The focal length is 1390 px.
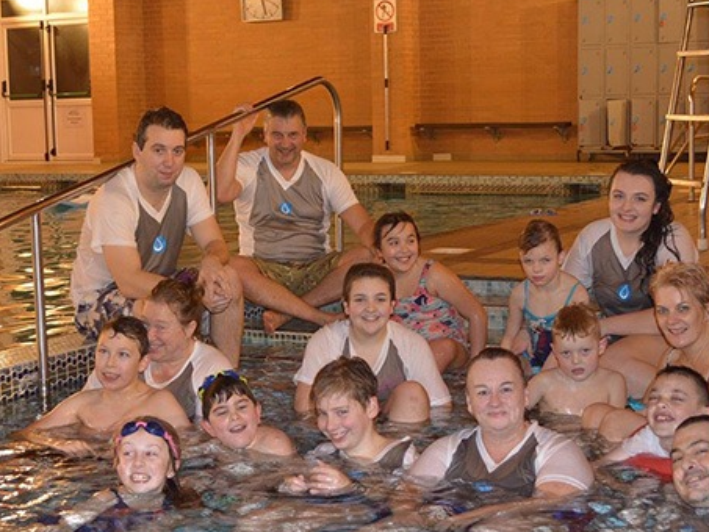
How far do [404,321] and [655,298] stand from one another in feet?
5.74

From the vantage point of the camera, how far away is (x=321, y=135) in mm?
21553

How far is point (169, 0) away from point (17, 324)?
49.8 feet

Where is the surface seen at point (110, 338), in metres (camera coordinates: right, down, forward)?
(-0.97, 0.29, 5.50)

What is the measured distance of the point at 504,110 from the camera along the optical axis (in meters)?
20.2

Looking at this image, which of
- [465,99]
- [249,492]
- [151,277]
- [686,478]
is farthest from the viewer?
[465,99]

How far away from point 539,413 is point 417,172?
466 inches

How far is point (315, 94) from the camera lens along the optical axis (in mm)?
21249

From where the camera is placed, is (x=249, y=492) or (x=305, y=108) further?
(x=305, y=108)

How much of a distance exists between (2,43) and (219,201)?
17.0 meters

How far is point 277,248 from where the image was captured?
8001 millimetres

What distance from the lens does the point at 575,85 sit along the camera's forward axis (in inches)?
769

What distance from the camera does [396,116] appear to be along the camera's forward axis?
20359 millimetres

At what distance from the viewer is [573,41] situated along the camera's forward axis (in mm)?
19442

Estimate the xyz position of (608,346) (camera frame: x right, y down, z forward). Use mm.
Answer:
(1166, 372, 6443)

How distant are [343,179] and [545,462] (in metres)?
3.46

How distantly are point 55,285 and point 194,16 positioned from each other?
1283 centimetres

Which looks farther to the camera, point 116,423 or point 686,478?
point 116,423

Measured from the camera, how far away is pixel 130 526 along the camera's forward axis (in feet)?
15.0

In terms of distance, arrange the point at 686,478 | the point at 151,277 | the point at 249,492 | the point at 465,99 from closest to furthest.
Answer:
the point at 686,478
the point at 249,492
the point at 151,277
the point at 465,99

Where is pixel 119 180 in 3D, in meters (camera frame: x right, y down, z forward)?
(-1.13, -0.41, 6.69)

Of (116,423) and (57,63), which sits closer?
(116,423)

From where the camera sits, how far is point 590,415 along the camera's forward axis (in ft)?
18.5
